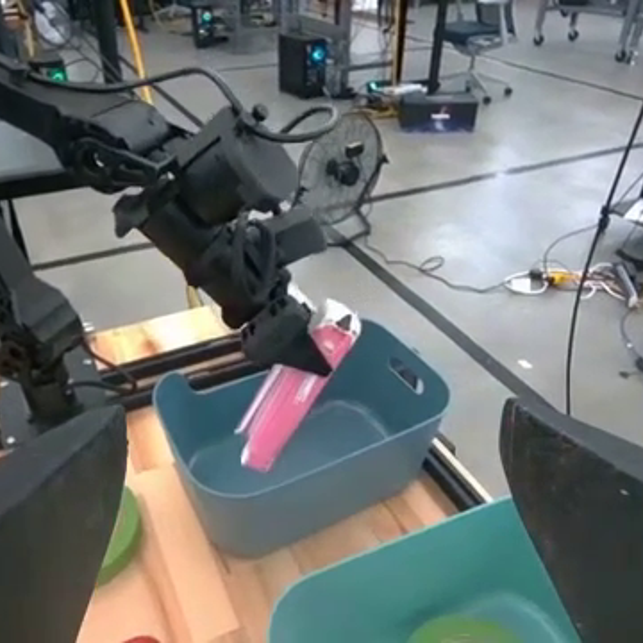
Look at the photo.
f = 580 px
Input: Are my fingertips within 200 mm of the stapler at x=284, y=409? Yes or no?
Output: no
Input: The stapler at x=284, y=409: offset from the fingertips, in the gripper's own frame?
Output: right 7 mm, down 199 mm, forward 366 mm
